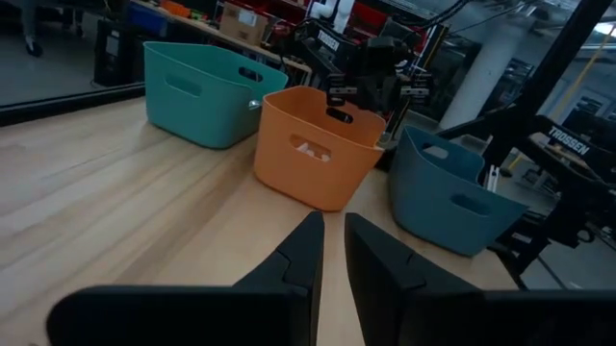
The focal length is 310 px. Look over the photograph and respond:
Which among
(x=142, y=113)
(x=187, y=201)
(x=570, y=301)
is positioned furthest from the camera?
(x=142, y=113)

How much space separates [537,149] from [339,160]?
518mm

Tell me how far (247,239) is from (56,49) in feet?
12.759

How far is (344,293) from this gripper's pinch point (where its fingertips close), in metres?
0.244

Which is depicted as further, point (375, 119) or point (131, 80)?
point (131, 80)

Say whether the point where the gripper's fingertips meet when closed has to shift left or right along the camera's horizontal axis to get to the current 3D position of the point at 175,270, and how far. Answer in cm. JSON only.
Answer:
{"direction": "left", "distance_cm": 13.0}

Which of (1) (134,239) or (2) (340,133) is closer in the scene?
(1) (134,239)

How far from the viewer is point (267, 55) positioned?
265.0 centimetres

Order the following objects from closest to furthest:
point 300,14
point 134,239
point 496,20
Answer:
point 134,239 → point 300,14 → point 496,20

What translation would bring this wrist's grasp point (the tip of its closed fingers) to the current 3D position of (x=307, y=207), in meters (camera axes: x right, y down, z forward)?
(-0.014, 0.027, 0.348)

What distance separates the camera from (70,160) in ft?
1.173

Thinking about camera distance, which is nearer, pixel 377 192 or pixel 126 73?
pixel 377 192

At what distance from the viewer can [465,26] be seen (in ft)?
14.550

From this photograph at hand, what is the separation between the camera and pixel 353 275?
0.301 feet

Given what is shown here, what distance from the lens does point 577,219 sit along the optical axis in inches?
28.47

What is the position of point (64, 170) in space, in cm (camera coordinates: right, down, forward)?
(-26.8, -0.6, 33.8)

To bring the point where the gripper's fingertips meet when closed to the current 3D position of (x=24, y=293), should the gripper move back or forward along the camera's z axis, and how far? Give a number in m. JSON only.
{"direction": "forward", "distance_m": 0.104}

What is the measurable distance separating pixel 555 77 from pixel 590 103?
4.986 meters

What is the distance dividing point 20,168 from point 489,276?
2.009 ft

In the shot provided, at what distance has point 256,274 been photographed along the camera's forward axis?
0.064 m

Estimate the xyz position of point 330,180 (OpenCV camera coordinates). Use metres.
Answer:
(0.028, 0.006, 0.426)

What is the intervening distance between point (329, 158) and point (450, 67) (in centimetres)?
499.1

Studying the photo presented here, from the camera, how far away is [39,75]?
2452 mm

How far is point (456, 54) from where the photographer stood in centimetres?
458.2

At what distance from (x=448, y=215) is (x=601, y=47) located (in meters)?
5.253

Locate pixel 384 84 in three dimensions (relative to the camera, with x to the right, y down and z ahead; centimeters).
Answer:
(12.6, -15.6, 52.8)

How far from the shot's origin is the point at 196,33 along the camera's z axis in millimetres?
2917
